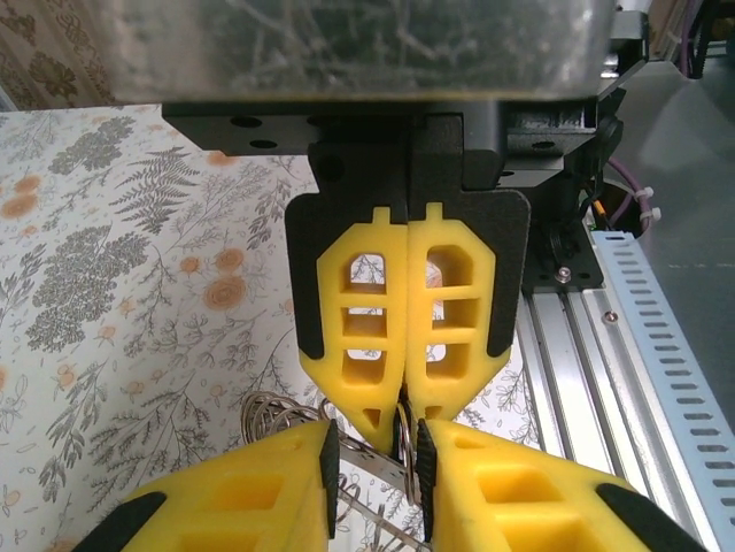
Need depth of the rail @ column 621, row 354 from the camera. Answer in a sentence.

From the viewpoint of this photo, the rail @ column 621, row 354 is 345 millimetres away.

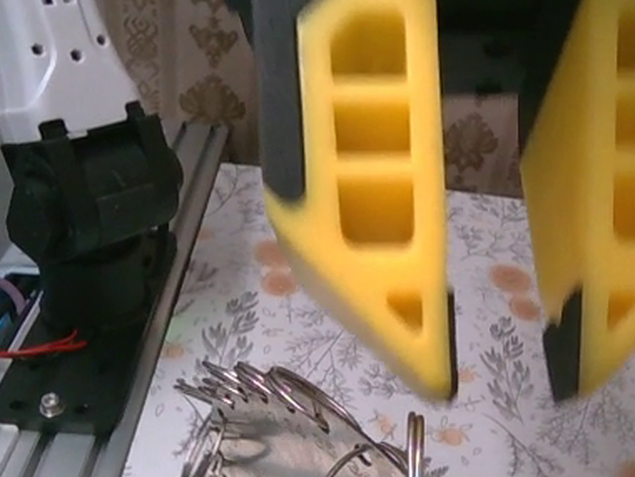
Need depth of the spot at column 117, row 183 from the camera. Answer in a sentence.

From the viewpoint of this photo, the spot at column 117, row 183 is 378 millimetres away.

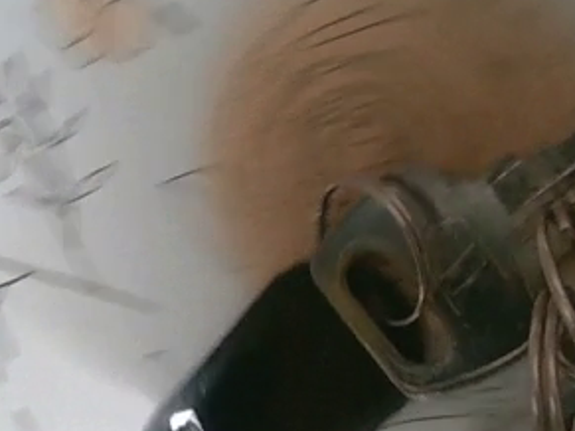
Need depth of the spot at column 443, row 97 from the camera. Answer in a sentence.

From the viewpoint of this photo, the spot at column 443, row 97 is 88 millimetres away.

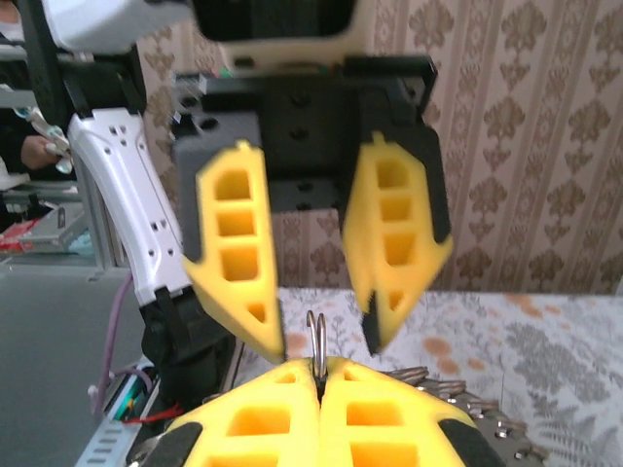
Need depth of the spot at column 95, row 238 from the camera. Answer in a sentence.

From the viewpoint of this photo, the spot at column 95, row 238 is 701 millimetres away.

